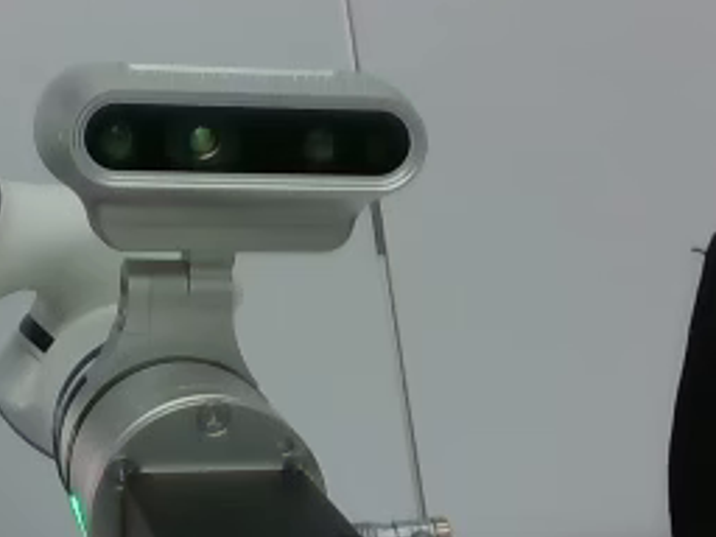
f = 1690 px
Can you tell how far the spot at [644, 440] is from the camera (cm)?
Around 84.3 cm.
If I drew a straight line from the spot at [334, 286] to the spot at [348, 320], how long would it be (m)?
I'd say 0.018 m.
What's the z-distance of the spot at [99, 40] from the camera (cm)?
The camera is 80.0 cm from the spot at [99, 40].
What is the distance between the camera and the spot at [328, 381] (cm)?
Roughly 82.6 cm from the viewpoint.
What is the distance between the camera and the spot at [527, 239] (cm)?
I'd say 83.1 cm.
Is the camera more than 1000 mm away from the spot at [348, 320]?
Nope.
